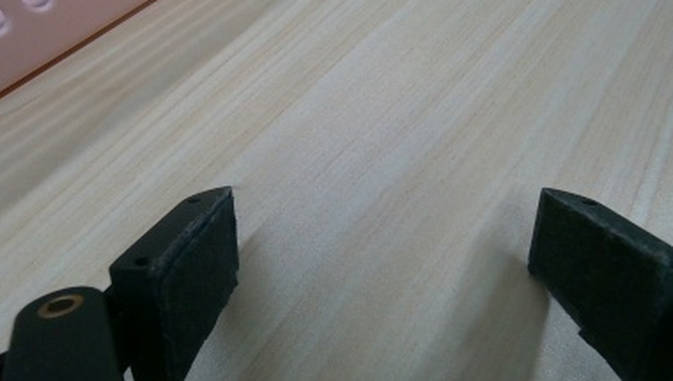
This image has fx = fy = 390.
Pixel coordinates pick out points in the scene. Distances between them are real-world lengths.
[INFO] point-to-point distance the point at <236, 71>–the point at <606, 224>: 4.7 in
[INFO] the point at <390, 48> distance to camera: 5.6 in
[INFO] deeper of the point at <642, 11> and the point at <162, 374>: the point at <642, 11>
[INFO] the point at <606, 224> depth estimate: 2.7 in
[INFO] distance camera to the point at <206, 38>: 5.8 in
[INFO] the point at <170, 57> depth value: 5.6 in
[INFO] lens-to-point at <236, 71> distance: 5.4 in
